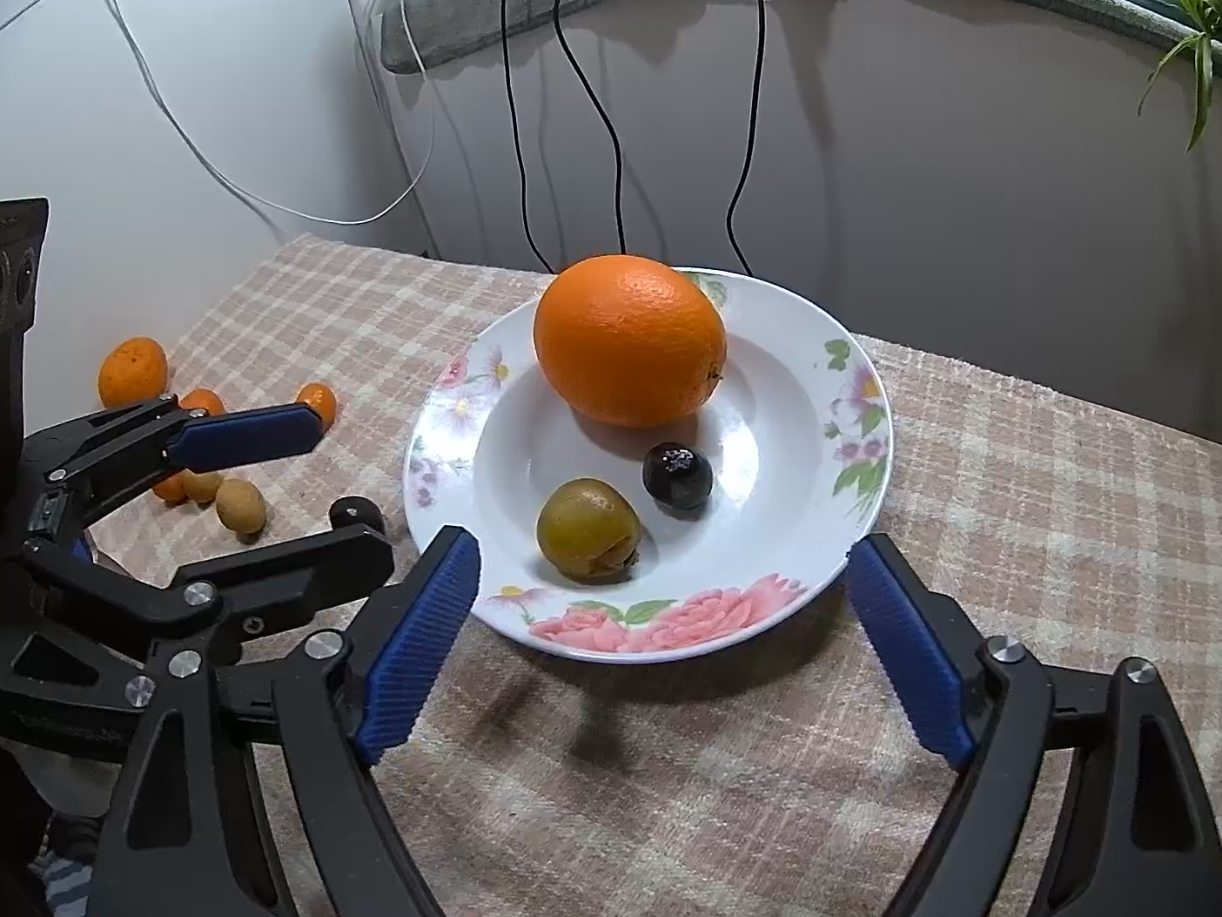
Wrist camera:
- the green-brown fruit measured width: 3.5 centimeters
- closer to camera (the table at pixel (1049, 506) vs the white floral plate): the white floral plate
